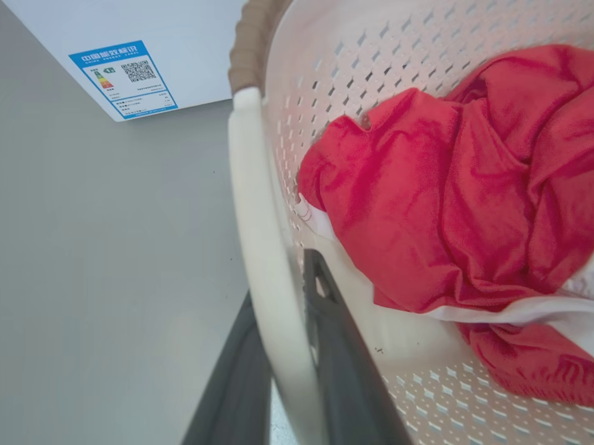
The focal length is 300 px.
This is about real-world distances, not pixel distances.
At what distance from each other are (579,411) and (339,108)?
211 mm

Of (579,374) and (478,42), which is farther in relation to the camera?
(478,42)

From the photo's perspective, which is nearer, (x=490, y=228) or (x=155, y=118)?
(x=490, y=228)

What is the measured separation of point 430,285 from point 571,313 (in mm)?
66

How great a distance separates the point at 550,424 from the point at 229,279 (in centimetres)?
20.5

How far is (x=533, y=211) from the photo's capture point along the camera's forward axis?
170 millimetres

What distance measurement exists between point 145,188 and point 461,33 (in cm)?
23.5

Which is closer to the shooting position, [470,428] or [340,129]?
[470,428]

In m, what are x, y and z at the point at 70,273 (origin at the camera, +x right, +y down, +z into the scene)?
(-0.164, 0.037, 0.215)

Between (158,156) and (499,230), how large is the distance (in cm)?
23.9

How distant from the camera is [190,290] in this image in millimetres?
222

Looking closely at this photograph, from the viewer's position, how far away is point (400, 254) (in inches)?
7.22

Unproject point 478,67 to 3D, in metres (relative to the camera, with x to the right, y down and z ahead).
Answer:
(0.122, -0.105, 0.203)

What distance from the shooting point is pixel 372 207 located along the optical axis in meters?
0.187

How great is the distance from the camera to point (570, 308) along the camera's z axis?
0.448 feet

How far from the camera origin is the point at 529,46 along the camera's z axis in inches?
7.62

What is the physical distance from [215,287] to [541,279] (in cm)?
20.6

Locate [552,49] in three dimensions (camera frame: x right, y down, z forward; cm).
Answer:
(16.0, -10.9, 18.6)

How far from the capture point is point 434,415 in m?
0.157

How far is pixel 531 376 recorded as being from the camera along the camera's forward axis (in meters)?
0.148

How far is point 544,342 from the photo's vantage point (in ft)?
0.463
